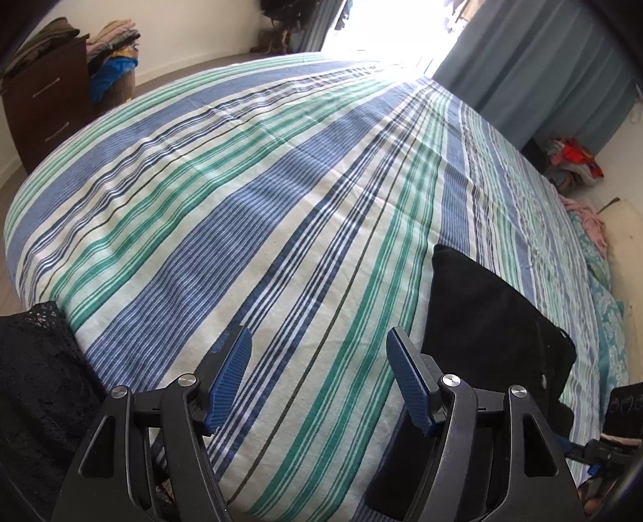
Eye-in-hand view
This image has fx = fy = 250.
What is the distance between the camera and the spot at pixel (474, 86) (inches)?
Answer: Close to 61.0 in.
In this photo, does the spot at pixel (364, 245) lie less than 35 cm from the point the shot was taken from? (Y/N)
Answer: Y
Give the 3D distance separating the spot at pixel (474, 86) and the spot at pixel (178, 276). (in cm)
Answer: About 260.9 cm apart.
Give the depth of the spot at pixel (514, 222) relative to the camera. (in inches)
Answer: Around 18.3 in.
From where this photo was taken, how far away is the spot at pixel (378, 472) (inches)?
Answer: 4.9 in or so.
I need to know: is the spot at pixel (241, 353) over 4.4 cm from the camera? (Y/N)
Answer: Y
